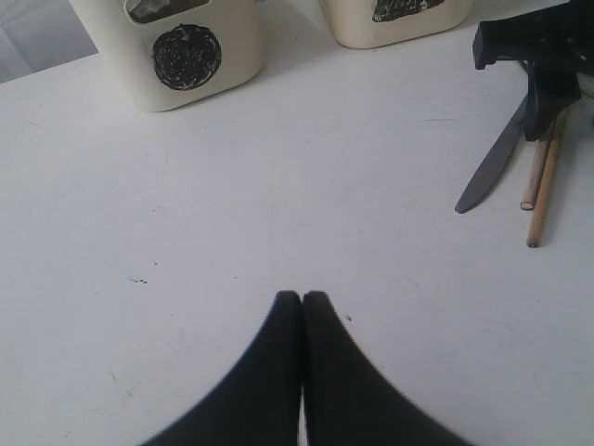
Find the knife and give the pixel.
(492,163)

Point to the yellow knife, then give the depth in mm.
yellow knife not visible

